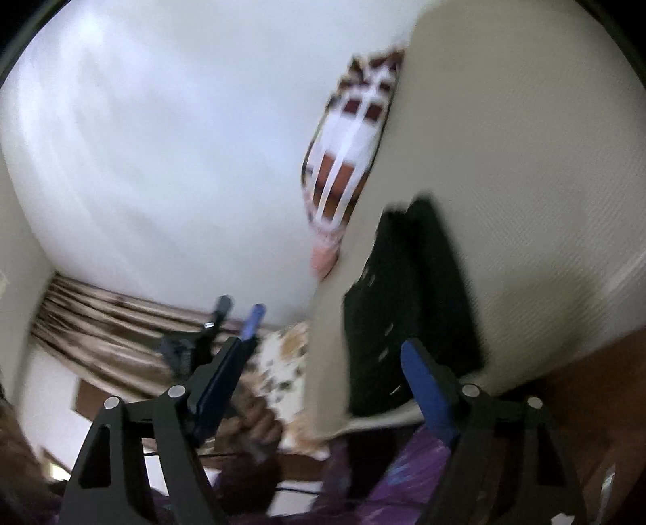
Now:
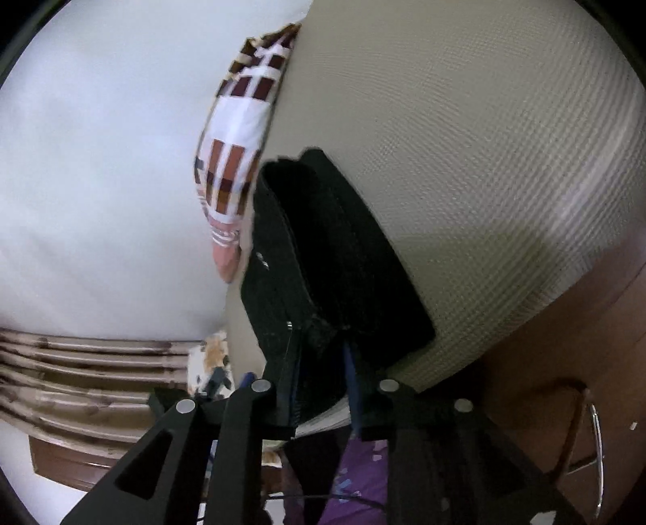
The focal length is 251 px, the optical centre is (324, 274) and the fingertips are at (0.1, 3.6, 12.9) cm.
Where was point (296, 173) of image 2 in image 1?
[414, 226]
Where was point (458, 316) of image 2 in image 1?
[509, 348]
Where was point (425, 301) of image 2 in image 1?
[485, 332]
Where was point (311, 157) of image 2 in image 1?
[423, 210]
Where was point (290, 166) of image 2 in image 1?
[409, 219]
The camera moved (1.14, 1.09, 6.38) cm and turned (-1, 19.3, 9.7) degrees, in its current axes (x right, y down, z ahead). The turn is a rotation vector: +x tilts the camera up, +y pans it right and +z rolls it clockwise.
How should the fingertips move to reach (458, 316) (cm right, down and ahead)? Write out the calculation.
In image 1: (509, 348)
Lens distortion: too large to triangulate
Estimated depth ≈ 10.9 cm
Right of the camera ≈ 6.6 cm
Down from the camera ≈ 2.1 cm
Offset = (right, down, depth) − fingertips = (6.6, 2.1, 10.9) − (0.1, 3.6, 12.9) = (6.5, -1.5, -2.0) cm
Between the fingers? no
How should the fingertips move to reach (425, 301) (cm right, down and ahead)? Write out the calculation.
In image 1: (485, 332)
Lens distortion: too large to triangulate
Estimated depth ≈ 13.0 cm
Right of the camera ≈ 5.6 cm
Down from the camera ≈ 1.5 cm
Offset = (right, down, depth) − fingertips = (5.6, 1.5, 13.0) − (0.1, 3.6, 12.9) = (5.5, -2.1, 0.1) cm
Between the fingers? no
